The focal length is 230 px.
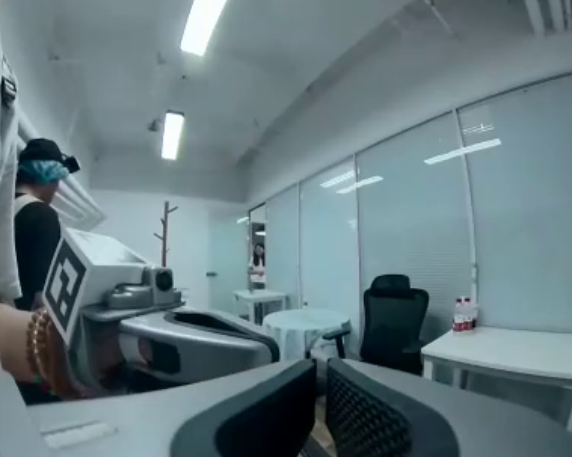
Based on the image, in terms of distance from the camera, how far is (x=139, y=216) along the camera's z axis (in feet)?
12.18

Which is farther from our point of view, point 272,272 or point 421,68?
point 272,272

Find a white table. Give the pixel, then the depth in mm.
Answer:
[510, 352], 615 mm

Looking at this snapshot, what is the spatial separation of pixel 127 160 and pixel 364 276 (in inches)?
166.94

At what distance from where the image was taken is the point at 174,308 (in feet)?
0.66

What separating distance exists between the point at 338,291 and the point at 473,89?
211.6 centimetres

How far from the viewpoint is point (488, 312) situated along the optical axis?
1.00 metres

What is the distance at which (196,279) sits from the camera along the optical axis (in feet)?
12.96

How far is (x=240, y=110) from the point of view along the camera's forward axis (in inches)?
118.51

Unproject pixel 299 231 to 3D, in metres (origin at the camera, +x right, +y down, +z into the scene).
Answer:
(0.171, 0.037, 2.942)

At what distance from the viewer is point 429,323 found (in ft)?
4.42

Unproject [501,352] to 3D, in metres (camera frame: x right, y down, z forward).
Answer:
(0.946, 0.542, 0.645)

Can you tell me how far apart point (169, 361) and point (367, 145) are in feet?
7.36

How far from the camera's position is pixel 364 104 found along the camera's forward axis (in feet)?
6.80

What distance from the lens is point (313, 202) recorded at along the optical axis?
273.4 cm

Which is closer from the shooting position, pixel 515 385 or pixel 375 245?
pixel 515 385

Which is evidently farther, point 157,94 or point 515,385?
point 157,94

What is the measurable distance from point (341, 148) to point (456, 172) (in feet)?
4.20
